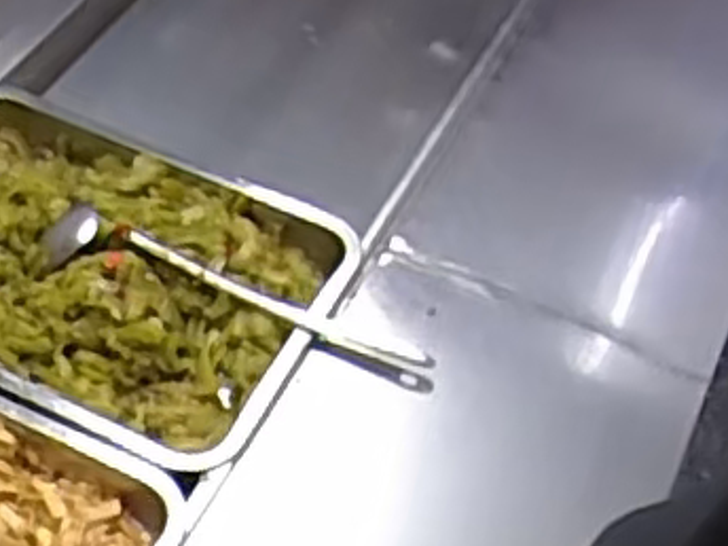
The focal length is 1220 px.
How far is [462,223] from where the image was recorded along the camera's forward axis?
115.5 cm

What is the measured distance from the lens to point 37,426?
2.507ft

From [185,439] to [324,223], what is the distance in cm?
23.4

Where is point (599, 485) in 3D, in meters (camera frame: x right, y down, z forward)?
(0.165, 0.151, 0.887)

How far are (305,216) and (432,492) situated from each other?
243 mm

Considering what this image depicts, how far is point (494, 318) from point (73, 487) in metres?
0.337

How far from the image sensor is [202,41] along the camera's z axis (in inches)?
52.17

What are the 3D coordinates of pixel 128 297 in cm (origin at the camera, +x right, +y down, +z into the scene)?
(-16.4, 1.6, 84.6)

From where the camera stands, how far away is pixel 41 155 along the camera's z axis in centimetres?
99.3

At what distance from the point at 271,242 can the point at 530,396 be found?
22.4cm

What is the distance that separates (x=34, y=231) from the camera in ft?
2.924

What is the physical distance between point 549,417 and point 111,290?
321mm

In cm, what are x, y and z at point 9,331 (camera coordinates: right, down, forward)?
(-24.8, 3.9, 83.4)

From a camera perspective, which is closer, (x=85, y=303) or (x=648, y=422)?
(x=85, y=303)

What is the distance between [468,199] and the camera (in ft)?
3.803

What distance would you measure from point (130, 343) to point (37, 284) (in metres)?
0.088

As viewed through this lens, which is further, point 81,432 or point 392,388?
point 392,388

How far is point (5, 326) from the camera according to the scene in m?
0.834

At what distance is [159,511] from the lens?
75.0 cm

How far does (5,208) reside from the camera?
0.901 metres
